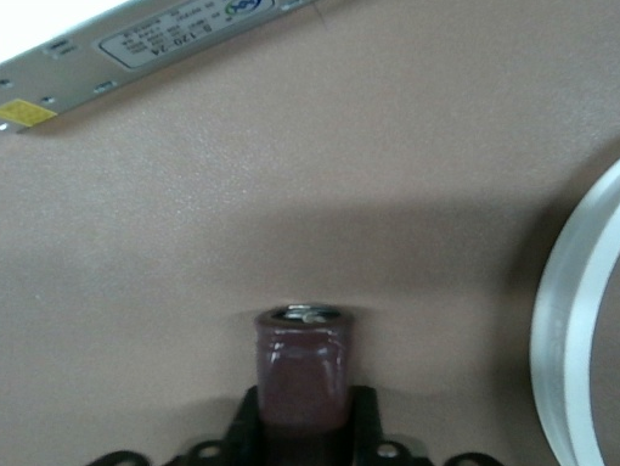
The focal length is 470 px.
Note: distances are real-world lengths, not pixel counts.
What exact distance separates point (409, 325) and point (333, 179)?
5.4 centimetres

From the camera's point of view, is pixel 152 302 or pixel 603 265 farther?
pixel 152 302

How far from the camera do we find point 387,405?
15.4 centimetres

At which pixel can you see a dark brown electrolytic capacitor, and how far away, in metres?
(303, 414), 0.130 metres

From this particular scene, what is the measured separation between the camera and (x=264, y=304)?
0.511ft

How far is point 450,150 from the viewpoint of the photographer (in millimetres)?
150

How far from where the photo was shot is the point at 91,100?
15.6 cm

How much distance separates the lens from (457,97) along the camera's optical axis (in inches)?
5.86

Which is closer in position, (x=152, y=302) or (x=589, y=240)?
(x=589, y=240)

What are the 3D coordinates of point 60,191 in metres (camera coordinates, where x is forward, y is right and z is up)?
(0.159, -0.081, 0.013)

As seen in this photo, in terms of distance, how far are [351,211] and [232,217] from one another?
3.9cm

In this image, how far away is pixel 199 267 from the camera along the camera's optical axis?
0.157 m

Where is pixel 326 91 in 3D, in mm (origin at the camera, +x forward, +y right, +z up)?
(152, 5, 45)

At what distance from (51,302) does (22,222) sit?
2.8 cm

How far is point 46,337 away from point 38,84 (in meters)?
0.081

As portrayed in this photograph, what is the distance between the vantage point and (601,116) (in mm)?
146

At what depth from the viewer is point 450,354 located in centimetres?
15.2
